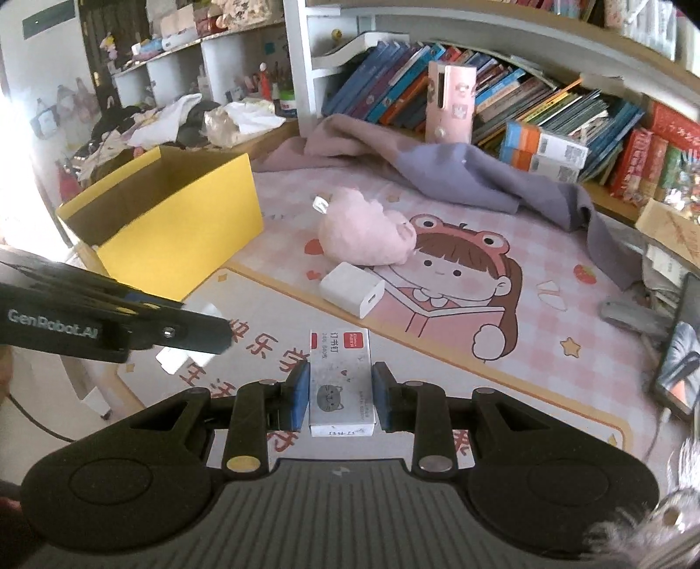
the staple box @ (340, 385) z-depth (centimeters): 13.2
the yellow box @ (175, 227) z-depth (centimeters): 31.7
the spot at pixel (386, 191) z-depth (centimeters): 50.2
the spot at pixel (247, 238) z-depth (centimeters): 42.2
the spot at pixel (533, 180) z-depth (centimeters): 41.4
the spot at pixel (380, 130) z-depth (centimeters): 50.9
